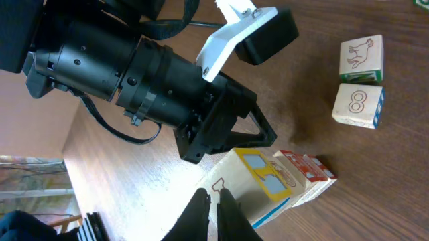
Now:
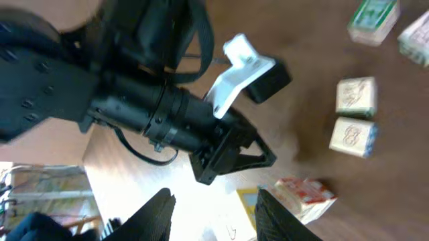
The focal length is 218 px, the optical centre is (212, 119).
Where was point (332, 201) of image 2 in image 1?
[332, 182]
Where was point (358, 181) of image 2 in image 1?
[363, 157]
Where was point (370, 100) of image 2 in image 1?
[378, 61]
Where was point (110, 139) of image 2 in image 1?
[89, 128]
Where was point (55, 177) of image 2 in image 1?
[39, 174]
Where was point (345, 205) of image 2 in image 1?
[346, 186]
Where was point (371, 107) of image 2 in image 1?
[378, 70]
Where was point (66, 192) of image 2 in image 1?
[51, 190]
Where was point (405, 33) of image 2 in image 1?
out of view
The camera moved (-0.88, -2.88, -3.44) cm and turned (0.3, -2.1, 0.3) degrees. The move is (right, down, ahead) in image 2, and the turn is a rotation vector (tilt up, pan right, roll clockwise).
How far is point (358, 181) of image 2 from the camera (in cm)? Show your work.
In image 1: (363, 157)
Lens distortion: small
Without the rotation = (363, 157) rotated by (-0.3, 2.1, -0.3) degrees = (375, 158)
Shift in y = 158 - 181 = -23 px
Pixels from centre = 158 - 119 = 39 px
Depth = (focal length * move down - pixels from centre * move ahead) / shift = (218 * (-2.88) - 39 * (-3.44)) / (-23) = (-627.84 - (-134.16)) / (-23) = -493.68 / (-23) = 21.5 cm
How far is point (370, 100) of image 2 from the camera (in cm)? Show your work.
In image 1: (378, 61)
Lens distortion: small
Without the rotation = (378, 61) rotated by (-0.3, 2.1, -0.3) degrees = (390, 60)
Shift in y = 60 - 100 = -40 px
Pixels from centre = 60 - 119 = -59 px
Depth = (focal length * move down - pixels from centre * move ahead) / shift = (218 * (-2.88) - (-59) * (-3.44)) / (-40) = (-627.84 - 202.96) / (-40) = -830.8 / (-40) = 20.8 cm
